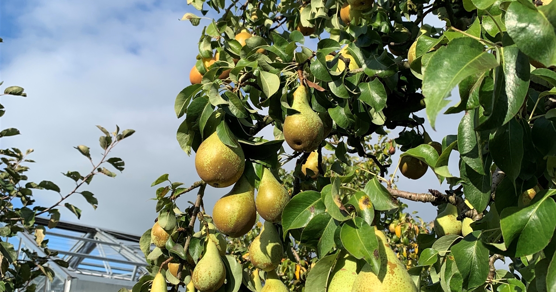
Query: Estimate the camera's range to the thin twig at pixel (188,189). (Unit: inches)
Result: Around 40.7 in.
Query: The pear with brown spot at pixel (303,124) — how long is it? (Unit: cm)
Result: About 9.5 cm.
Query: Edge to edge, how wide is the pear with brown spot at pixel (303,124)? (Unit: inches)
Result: 2.2 in or so.
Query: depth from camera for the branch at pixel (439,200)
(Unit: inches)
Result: Maybe 35.2 in.
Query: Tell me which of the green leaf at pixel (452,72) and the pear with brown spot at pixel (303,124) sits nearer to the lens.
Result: The green leaf, it seems.
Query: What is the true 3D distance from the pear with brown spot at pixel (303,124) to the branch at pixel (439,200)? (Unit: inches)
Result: About 8.9 in apart.
